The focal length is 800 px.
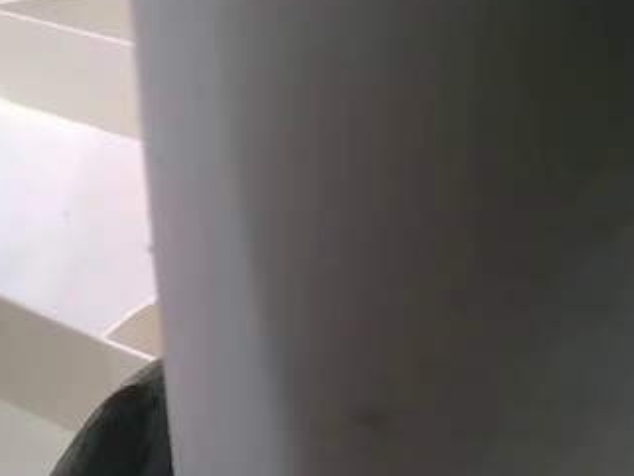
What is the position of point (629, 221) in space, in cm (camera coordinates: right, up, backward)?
(1.7, 0.1, -4.5)

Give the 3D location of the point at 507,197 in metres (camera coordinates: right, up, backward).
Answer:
(0.011, 0.002, -0.045)

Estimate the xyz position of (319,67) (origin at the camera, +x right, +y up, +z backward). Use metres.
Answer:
(0.000, 0.010, -0.046)

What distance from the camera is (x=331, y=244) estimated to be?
49 millimetres

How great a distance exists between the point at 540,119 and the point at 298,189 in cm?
1.5

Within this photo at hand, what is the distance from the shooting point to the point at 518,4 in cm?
4.1

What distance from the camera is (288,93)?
0.048 metres

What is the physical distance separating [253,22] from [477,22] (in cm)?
1.3

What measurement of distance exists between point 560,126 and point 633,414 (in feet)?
0.065

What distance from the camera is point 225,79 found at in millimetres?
50

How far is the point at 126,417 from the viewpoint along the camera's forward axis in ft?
0.229

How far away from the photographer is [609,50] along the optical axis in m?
0.041

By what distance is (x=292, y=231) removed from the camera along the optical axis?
50 millimetres

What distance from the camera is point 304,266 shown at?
0.166 feet

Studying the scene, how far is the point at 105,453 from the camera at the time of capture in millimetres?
66

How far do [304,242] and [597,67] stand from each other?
2.0 centimetres
